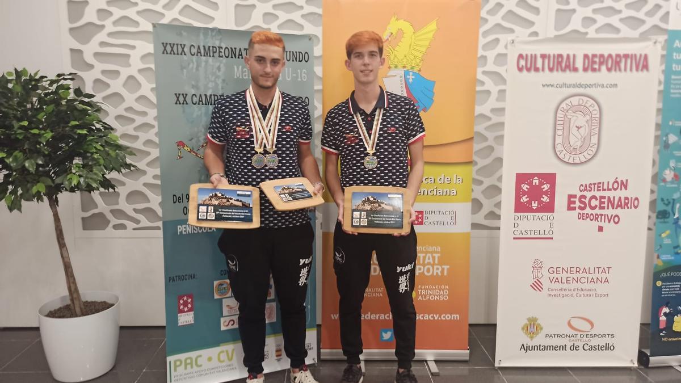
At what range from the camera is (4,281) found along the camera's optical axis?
3.07 m

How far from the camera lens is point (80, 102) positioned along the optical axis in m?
2.27

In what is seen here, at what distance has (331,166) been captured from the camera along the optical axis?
2271 mm

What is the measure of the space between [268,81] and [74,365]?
1.99 m

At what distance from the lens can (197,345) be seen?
242cm

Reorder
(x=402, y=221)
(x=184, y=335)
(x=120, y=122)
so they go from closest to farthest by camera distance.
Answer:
(x=402, y=221) < (x=184, y=335) < (x=120, y=122)

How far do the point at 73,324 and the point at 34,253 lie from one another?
1.05m

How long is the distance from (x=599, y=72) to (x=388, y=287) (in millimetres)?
1707

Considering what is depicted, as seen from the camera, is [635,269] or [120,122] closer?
[635,269]

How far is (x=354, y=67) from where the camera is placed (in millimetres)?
2131

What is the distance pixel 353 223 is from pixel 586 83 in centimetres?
158

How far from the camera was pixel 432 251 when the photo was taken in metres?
2.64

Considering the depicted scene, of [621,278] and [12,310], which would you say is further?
[12,310]

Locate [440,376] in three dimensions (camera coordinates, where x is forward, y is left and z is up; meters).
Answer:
(2.56, -0.61, -1.13)

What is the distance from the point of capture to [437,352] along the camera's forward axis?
271 centimetres

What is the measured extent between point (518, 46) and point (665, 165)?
117 cm

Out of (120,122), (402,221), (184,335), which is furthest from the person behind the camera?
(120,122)

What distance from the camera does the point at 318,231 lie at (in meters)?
3.09

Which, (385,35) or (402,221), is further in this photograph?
(385,35)

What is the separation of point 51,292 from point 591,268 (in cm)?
371

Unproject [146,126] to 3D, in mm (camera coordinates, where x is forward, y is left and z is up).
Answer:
(3018, 1396, 470)

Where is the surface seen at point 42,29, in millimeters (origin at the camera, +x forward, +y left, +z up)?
(2871, 2040, 1112)

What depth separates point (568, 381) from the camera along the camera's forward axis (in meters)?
2.50
